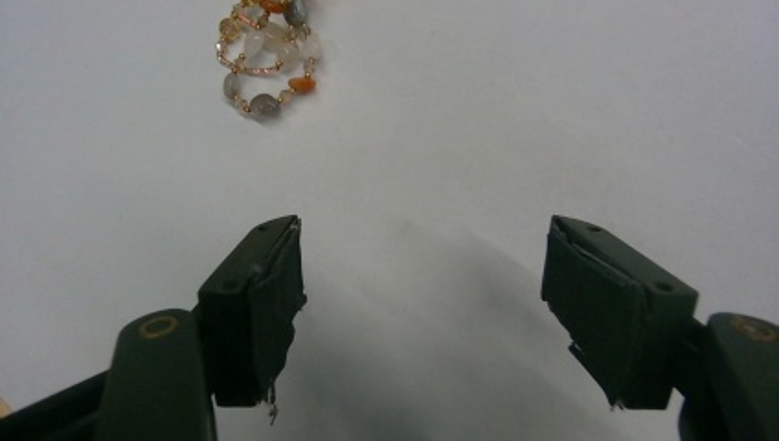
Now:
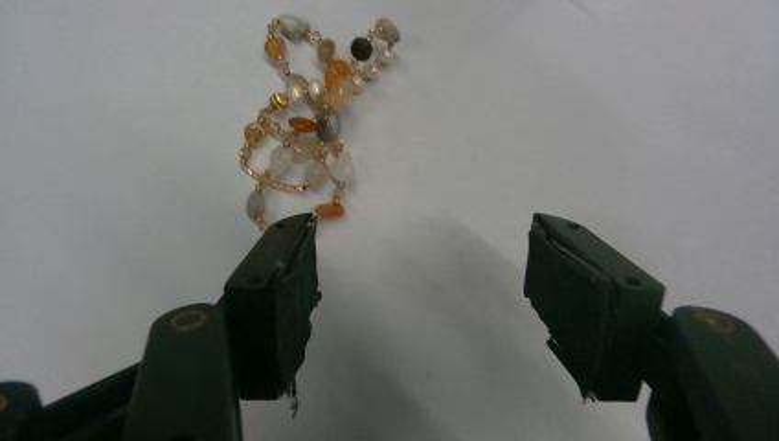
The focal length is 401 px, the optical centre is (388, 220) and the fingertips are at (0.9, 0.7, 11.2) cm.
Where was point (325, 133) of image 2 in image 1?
[293, 18]
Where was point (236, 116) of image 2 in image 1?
[211, 9]
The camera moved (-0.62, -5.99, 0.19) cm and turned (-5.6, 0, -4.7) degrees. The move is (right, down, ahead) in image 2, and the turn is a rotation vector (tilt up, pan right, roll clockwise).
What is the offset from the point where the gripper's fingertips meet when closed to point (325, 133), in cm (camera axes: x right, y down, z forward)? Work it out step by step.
In image 1: (293, 18)
Lens distortion: small
Without the rotation = (293, 18) rotated by (5.6, 0, 4.7) degrees = (307, -42)
Parallax in y = -42 - 133 = -175 px
Pixels from centre = -42 - 220 = -262 px
Depth = (focal length · move down - pixels from centre · move ahead) / parallax = (401 · (-5.99) - (-262) · 0.19) / (-175) = (-2401.99 - (-49.78)) / (-175) = -2352.21 / (-175) = 13.4 cm
Right of the camera = (x - centre x) · depth / focal length = (325 - 388) · 13.4 / 401 = -2.1 cm
Down from the camera = (y - centre y) · depth / focal length = (133 - 220) · 13.4 / 401 = -2.9 cm
From the fingertips = (right, down, depth) - fingertips = (-2.1, -2.9, 13.4) - (0.9, 0.7, 11.2) = (-3.0, -3.6, 2.2) cm
Between the fingers? no
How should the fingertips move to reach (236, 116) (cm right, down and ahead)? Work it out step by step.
In image 1: (211, 9)
Lens distortion: small
Without the rotation = (211, 9) rotated by (5.6, 0, 4.7) degrees = (221, -59)
Parallax in y = -59 - 116 = -175 px
Pixels from centre = -59 - 220 = -279 px
Depth = (focal length · move down - pixels from centre · move ahead) / parallax = (401 · (-5.99) - (-279) · 0.19) / (-175) = (-2401.99 - (-53.01)) / (-175) = -2348.98 / (-175) = 13.4 cm
Right of the camera = (x - centre x) · depth / focal length = (236 - 388) · 13.4 / 401 = -5.1 cm
Down from the camera = (y - centre y) · depth / focal length = (116 - 220) · 13.4 / 401 = -3.5 cm
From the fingertips = (right, down, depth) - fingertips = (-5.1, -3.5, 13.4) - (0.9, 0.7, 11.2) = (-6.0, -4.2, 2.2) cm
Between the fingers? no
